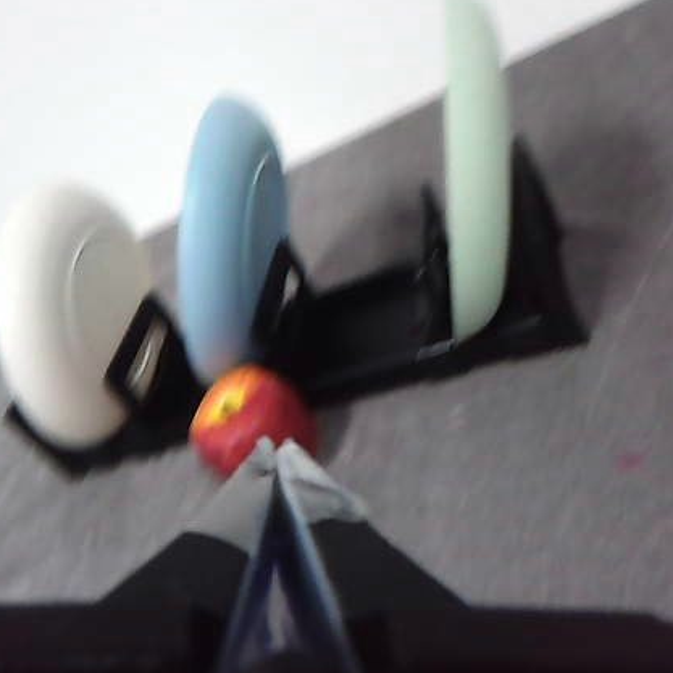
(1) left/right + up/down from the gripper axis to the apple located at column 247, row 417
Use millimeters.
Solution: left: 16 and down: 124
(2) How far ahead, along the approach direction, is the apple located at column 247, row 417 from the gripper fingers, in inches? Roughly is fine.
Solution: 10
